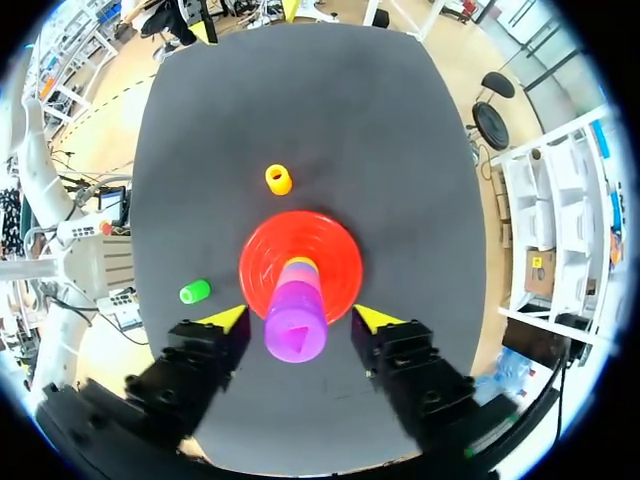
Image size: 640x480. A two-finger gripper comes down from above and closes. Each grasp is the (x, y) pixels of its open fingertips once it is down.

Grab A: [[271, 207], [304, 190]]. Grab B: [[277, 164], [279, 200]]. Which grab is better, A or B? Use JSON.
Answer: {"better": "B", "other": "slips"}

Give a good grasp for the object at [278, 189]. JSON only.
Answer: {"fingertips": [[263, 191], [296, 175]]}

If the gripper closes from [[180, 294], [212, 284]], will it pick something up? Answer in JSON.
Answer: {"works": true}

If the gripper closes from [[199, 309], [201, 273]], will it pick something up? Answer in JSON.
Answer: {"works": true}

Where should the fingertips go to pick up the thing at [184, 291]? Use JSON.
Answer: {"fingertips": [[191, 276], [204, 305]]}

